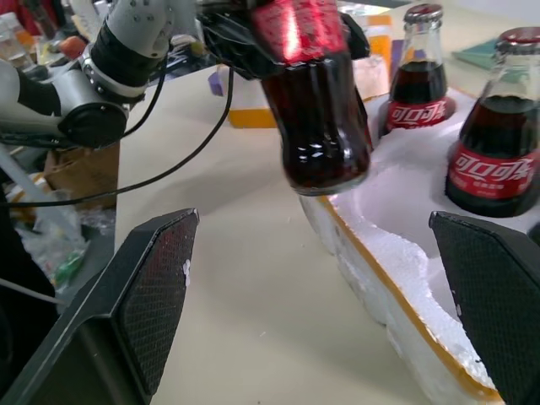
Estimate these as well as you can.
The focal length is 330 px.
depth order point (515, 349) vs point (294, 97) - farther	point (294, 97)
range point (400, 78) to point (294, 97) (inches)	6.2
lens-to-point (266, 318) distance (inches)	11.1
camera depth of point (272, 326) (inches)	10.9
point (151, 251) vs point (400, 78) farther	point (400, 78)
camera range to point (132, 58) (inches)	12.1
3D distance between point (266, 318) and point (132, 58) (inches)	10.5
